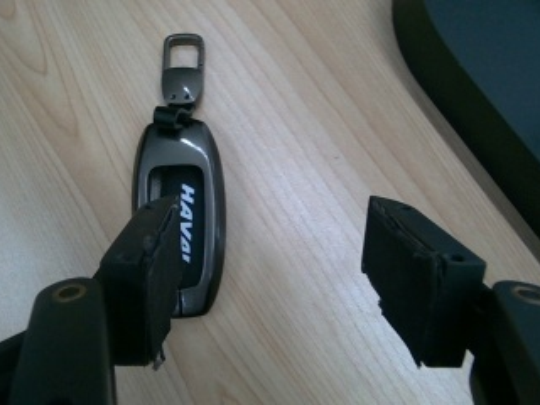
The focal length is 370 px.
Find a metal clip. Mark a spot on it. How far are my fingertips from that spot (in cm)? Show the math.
Where the fingertips would meet: at (271, 223), depth ~ 11.2 cm
Metal clip: at (181, 78), depth ~ 18.2 cm
Forward = object depth - fingertip depth = 18.2 - 11.2 = 7.0 cm
Right of the fingertips ~ -3.9 cm
Down from the fingertips ~ -6.8 cm
Straight-line distance = sqrt(forward**2 + right**2 + down**2) = sqrt(7.0**2 + (-3.9)**2 + (-6.8)**2) = 10.5 cm
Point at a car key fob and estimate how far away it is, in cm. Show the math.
Pixel: (176, 169)
Edges: (134, 178), (222, 173)
Size in the image = sqrt((222 - 134)**2 + (178 - 173)**2) = 88 px
Actual size ~ 3.9 cm
Depth = focal length * actual size / size in the image = 370 * 3.9 / 88 = 16.4 cm
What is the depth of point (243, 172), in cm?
18.2
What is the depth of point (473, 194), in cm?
18.1
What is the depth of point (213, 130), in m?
0.186
